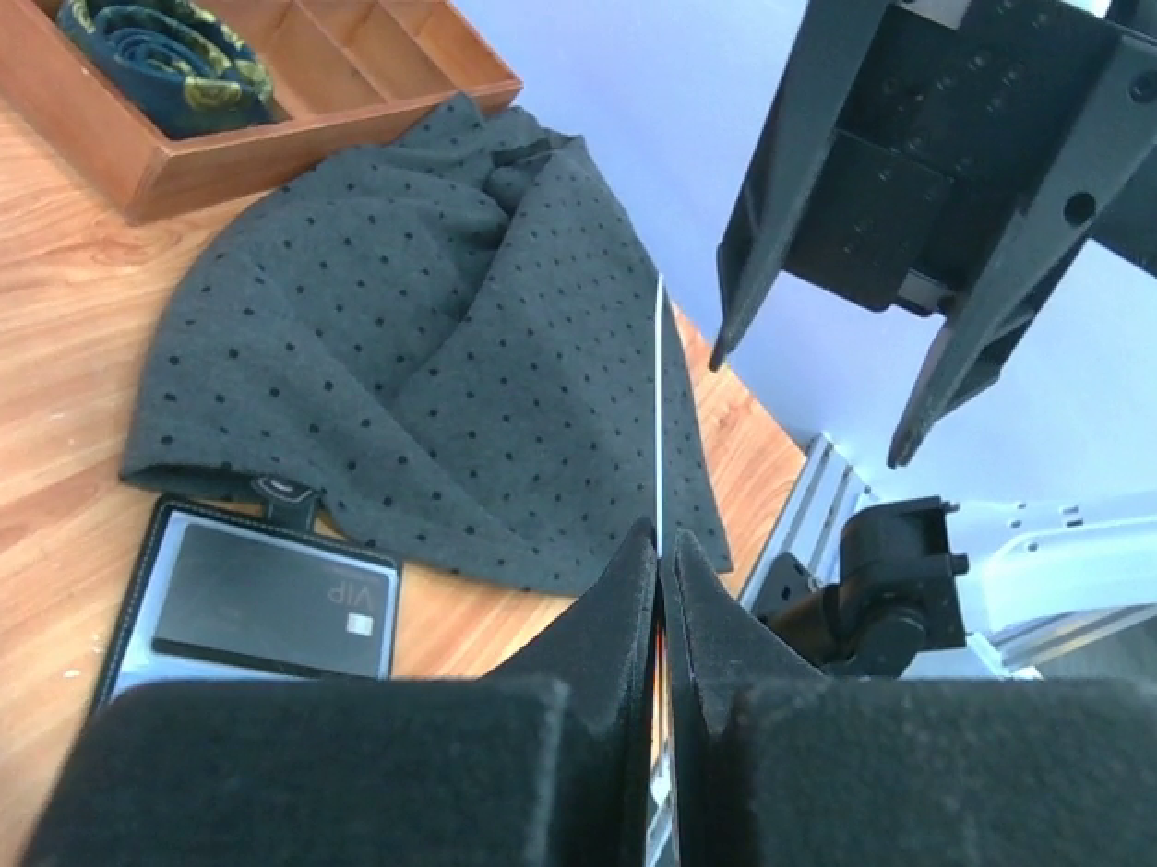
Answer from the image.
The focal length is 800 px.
(1) I'd like to know the width of the grey dotted cloth seen at 399,360. Reply in plain English.
Solution: 10.5 in wide.
